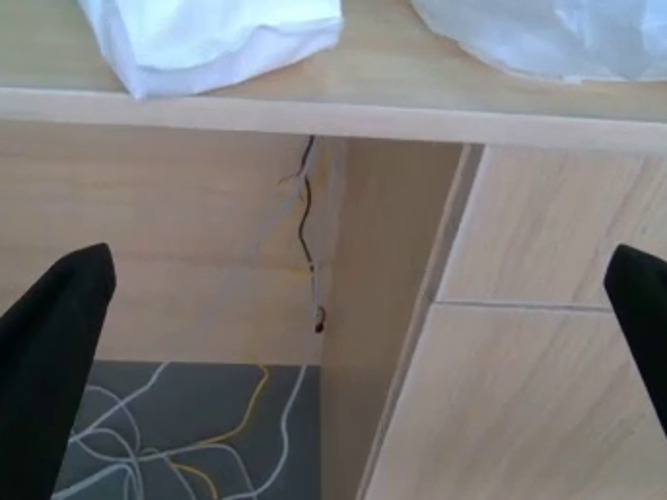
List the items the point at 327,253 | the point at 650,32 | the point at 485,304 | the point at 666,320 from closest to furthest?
1. the point at 666,320
2. the point at 650,32
3. the point at 485,304
4. the point at 327,253

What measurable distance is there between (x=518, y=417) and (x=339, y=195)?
475 mm

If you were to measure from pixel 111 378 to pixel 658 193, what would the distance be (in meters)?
1.137

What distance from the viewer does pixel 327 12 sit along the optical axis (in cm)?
30.1

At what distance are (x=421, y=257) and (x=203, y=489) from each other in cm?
86.7

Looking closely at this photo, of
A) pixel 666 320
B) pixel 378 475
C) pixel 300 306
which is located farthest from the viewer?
pixel 300 306

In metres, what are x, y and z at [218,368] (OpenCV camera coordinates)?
(-0.235, 0.243, 1.297)

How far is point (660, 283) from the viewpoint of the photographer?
119 mm

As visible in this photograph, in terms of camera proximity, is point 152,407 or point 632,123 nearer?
point 632,123

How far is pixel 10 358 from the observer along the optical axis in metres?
0.093

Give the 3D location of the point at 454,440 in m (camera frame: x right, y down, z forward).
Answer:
(0.108, 0.172, 0.572)

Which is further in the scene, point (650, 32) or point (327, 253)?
point (327, 253)

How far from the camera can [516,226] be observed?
380 millimetres

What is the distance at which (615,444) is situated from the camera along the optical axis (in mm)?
589

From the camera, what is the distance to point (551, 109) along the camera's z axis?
1.054ft

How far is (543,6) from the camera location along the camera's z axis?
0.988 feet

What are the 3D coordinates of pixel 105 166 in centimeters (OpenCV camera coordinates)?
(-33.6, -12.3, 94.9)

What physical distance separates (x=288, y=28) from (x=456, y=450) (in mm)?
424

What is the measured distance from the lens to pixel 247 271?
1.113m

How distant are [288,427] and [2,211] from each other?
63.4cm

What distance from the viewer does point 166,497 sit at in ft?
3.690

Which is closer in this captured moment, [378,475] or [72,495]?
[378,475]

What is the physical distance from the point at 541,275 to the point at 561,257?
0.018 metres
